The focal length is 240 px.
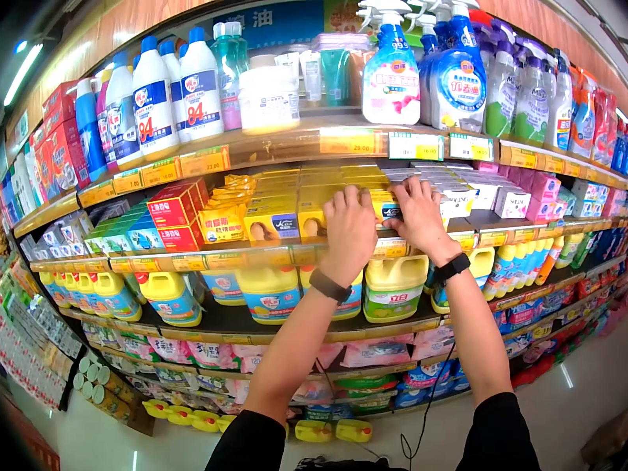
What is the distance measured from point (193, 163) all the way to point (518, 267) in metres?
0.859

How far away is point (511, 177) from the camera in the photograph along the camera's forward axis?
0.487m

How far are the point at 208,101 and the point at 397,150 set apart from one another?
34.0cm

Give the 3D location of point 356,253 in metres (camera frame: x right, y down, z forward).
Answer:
(0.059, 0.025, 0.335)

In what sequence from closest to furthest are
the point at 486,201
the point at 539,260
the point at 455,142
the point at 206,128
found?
1. the point at 455,142
2. the point at 206,128
3. the point at 486,201
4. the point at 539,260

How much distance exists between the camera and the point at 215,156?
332mm

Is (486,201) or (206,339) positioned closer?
(486,201)

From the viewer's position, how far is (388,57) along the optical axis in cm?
30.4

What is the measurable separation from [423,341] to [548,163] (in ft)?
2.311

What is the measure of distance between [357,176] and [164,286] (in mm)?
551

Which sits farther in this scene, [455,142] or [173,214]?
[173,214]

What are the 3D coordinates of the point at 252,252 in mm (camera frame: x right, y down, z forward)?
(-117, 31, 449)

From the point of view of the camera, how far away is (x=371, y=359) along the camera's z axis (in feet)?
2.465

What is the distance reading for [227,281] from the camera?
63.5 centimetres

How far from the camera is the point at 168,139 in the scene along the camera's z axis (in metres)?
0.339

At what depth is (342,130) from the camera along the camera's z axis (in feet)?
1.053

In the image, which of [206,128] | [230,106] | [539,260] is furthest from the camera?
[539,260]

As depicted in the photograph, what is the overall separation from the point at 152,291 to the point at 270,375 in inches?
17.83

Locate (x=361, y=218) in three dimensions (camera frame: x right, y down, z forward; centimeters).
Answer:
(7.1, -2.6, 35.7)

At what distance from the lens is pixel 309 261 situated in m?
0.459

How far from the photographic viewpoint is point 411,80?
1.064 ft

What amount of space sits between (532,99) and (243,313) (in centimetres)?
104.8

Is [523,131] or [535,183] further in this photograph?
[535,183]
